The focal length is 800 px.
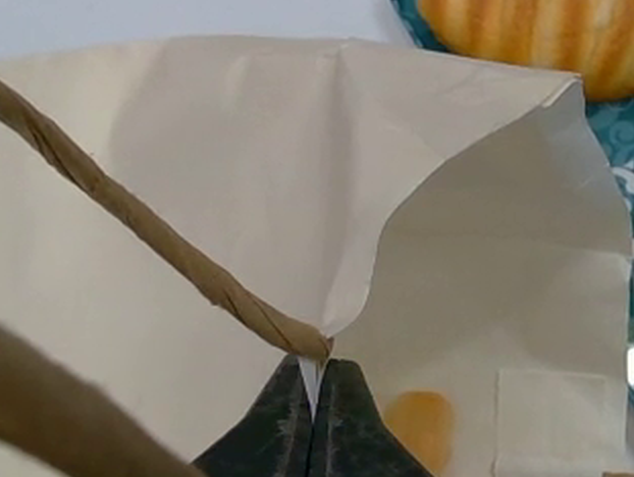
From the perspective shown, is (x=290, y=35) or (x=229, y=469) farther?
(x=290, y=35)

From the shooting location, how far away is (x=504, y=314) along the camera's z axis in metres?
0.30

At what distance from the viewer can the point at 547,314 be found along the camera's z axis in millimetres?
299

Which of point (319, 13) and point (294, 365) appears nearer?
point (294, 365)

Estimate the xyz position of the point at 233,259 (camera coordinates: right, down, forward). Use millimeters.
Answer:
(-33, 9, 318)

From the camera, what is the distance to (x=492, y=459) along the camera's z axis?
303mm

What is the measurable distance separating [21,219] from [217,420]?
132 mm

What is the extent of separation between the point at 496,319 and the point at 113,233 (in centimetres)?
17.1

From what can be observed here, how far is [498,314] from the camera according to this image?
0.30 metres

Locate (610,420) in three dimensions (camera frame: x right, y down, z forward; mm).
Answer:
(117, 72, 308)

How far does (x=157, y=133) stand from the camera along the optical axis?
361 millimetres

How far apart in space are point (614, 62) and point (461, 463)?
196mm

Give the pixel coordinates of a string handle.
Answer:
(3, 111)

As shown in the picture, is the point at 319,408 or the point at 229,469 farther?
the point at 319,408

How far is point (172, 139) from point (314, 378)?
24.4 centimetres

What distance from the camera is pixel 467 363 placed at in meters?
0.31

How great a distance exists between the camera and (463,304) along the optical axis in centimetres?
30.2

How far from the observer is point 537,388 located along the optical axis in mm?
304
